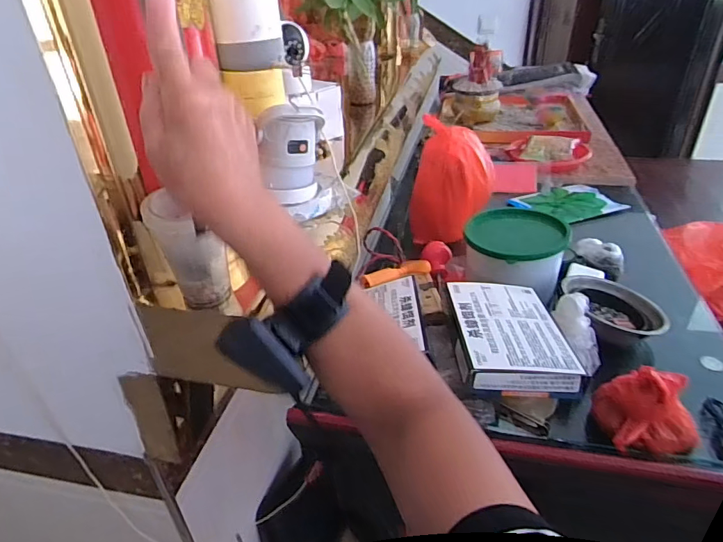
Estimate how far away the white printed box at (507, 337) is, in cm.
52.4
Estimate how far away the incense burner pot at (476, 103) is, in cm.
134.7
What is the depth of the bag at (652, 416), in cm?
47.3
